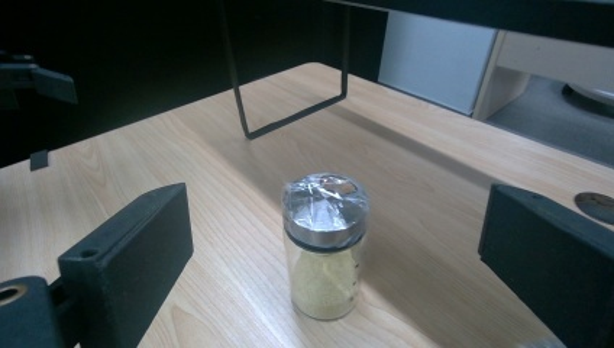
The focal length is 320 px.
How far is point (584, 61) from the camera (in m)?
1.206
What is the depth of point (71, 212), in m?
0.409
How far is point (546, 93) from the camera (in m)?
1.954
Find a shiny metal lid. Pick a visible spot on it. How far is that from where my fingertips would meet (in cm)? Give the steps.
Where the fingertips would meet: pixel (331, 193), depth ≈ 11.2 cm
Shiny metal lid: pixel (325, 202), depth ≈ 22.7 cm
Forward = object depth − fingertip depth = 22.7 − 11.2 = 11.5 cm
Right of the fingertips ≈ 0.4 cm
Down from the fingertips ≈ 1.3 cm
Straight-line distance = √(forward² + right² + down²) = √(11.5² + 0.4² + 1.3²) = 11.6 cm
